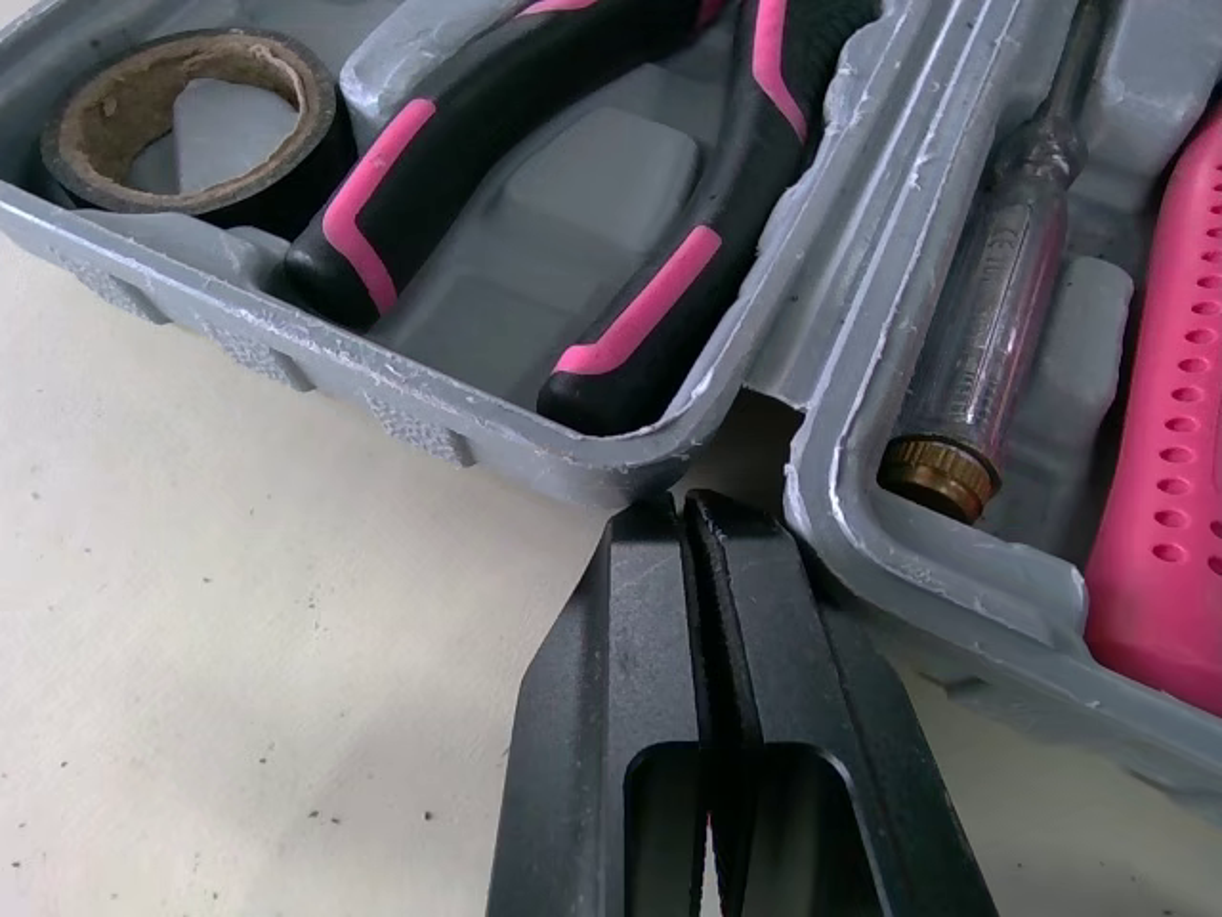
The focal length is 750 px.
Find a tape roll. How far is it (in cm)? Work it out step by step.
Location: (121, 109)
Endpoints: (63, 102), (354, 146)
Apparent span = √((354 - 63)² + (146 - 102)²) = 294 px
Physical span ≈ 4.5 cm
Depth = focal length × physical span / apparent span = 750 × 4.5 / 294 = 11.5 cm
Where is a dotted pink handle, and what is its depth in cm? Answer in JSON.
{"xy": [1156, 558], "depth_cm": 8.3}
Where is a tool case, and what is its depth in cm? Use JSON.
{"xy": [982, 602], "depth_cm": 7.4}
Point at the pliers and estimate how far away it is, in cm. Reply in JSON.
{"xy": [558, 48], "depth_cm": 12.0}
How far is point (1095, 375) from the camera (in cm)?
10.1
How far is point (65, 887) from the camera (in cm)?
8.3
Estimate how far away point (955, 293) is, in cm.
10.2
